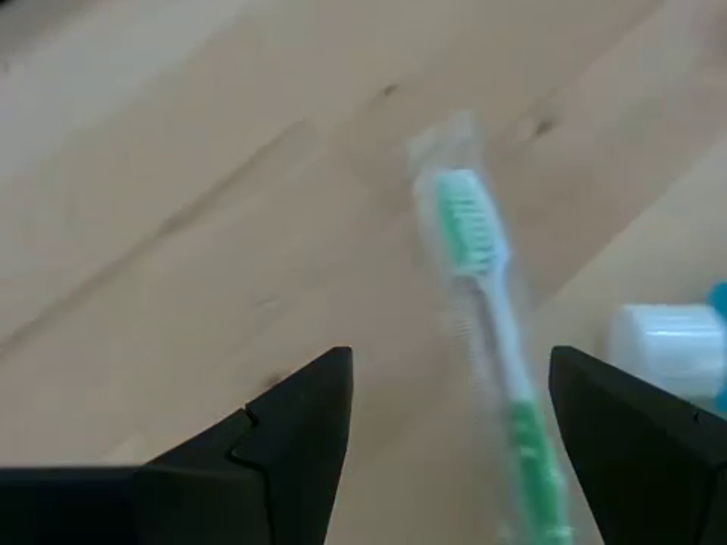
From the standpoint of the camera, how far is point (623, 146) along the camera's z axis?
145 millimetres

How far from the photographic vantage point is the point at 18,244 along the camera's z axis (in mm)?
157

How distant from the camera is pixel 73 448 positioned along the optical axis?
0.447 feet

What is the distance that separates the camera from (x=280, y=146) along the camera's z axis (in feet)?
0.52

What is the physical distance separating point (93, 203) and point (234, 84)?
0.193 ft

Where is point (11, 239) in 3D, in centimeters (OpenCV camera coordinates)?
(-10.7, -1.0, 15.8)

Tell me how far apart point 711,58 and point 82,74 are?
0.21 m

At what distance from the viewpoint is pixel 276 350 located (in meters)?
0.14

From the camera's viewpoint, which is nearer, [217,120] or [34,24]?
[217,120]

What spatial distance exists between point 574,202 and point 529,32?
2.51 inches

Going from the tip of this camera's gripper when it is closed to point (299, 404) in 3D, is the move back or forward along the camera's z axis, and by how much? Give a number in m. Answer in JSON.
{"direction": "back", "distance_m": 0.031}

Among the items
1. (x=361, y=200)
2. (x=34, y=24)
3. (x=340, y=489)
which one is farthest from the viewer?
(x=34, y=24)

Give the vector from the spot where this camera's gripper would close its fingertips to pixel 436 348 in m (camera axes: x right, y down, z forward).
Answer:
(0.001, 0.001, 0.025)

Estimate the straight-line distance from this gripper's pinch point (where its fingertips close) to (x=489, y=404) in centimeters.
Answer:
2.8

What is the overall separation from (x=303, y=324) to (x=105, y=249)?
6.6 centimetres

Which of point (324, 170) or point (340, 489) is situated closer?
point (340, 489)

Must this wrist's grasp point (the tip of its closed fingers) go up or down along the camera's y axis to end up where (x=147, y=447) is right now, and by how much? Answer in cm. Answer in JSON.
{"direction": "down", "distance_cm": 2.6}

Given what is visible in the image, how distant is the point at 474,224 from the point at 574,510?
79 millimetres

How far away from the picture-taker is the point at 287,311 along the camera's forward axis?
0.14 meters

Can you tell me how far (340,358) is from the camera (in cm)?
10.0

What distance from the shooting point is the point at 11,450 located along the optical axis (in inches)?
5.44

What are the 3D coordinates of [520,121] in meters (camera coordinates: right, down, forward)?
(0.049, -0.047, 0.151)

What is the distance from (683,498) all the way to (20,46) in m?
0.23

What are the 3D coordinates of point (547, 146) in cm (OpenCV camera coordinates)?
(5.7, -3.9, 14.7)

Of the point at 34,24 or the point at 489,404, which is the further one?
the point at 34,24

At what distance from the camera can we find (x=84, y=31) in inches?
7.13

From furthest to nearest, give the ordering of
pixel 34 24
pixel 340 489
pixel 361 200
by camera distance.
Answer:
pixel 34 24 → pixel 361 200 → pixel 340 489
